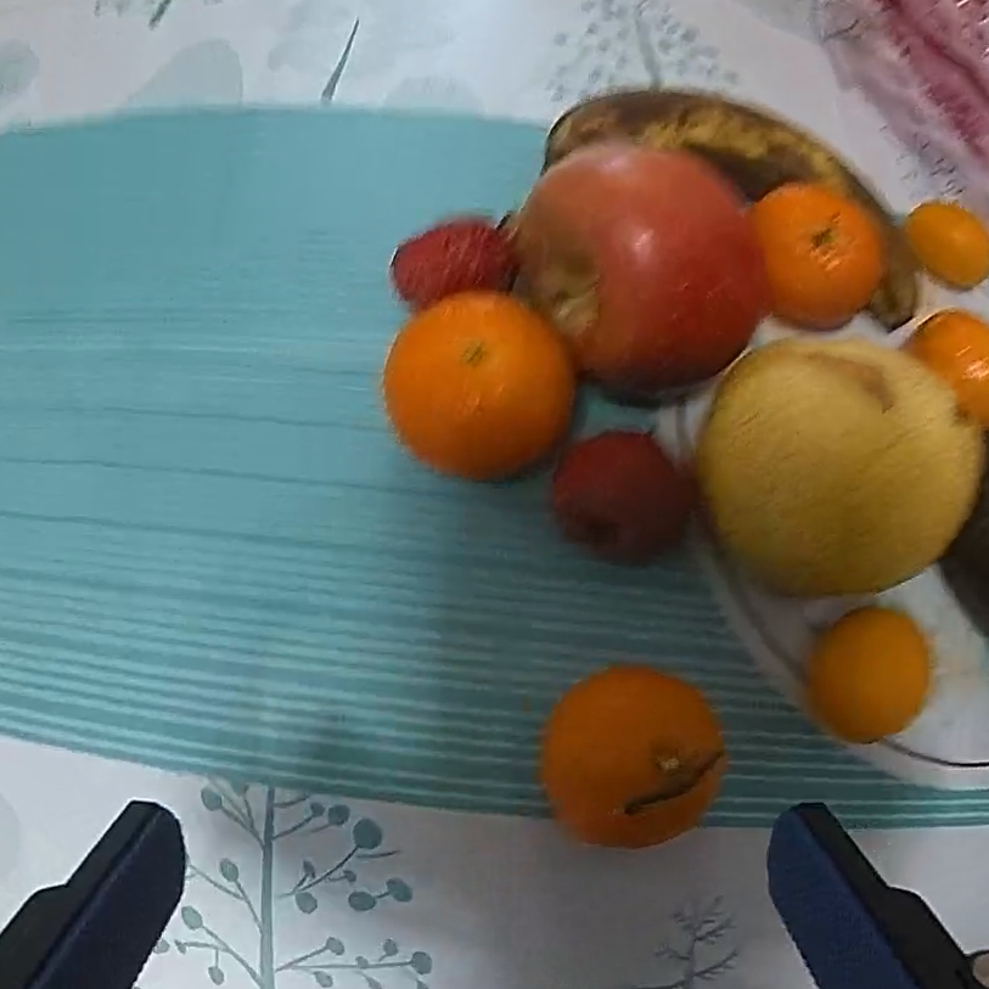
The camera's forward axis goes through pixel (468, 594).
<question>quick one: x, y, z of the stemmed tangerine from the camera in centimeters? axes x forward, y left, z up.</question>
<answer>(14.3, -3.2, -3.0)</answer>
